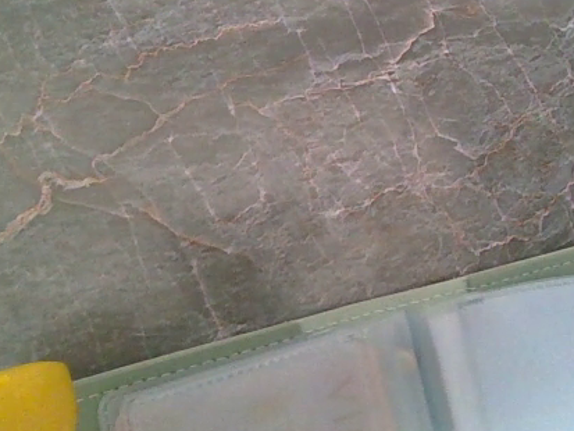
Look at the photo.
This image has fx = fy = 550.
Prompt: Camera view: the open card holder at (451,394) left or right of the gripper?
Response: right

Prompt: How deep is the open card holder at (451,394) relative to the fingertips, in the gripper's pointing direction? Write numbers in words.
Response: twenty-six millimetres

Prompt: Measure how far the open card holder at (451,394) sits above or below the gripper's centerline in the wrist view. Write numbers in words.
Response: down by thirty-three millimetres

